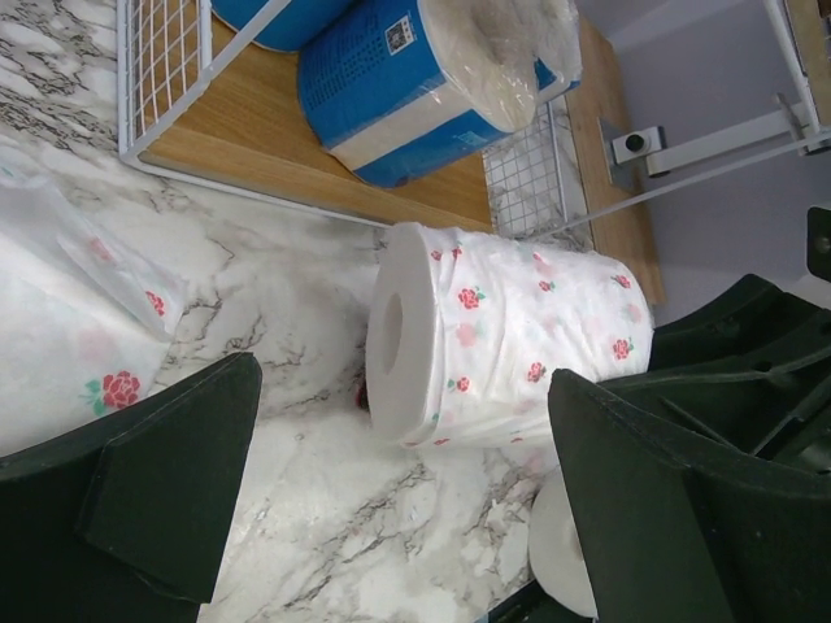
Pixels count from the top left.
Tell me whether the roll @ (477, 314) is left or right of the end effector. Right
